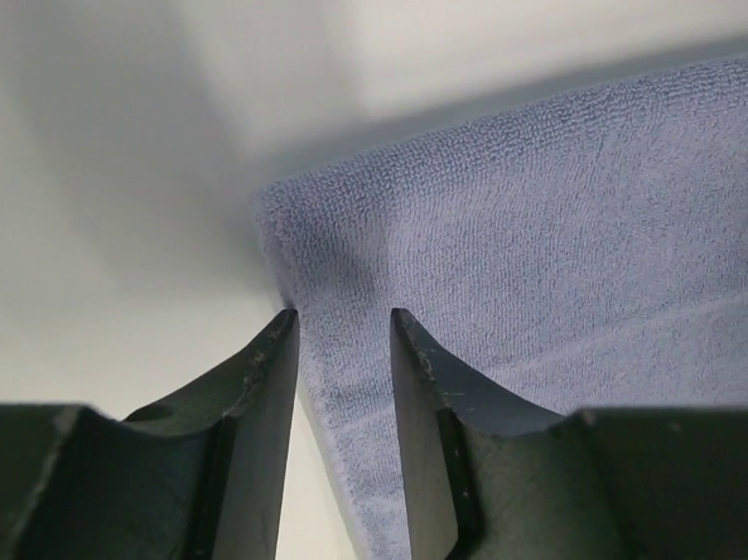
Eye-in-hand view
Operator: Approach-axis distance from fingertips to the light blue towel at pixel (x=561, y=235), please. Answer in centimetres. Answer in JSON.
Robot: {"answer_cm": 3.1}
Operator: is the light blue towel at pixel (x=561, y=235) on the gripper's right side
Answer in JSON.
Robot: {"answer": true}
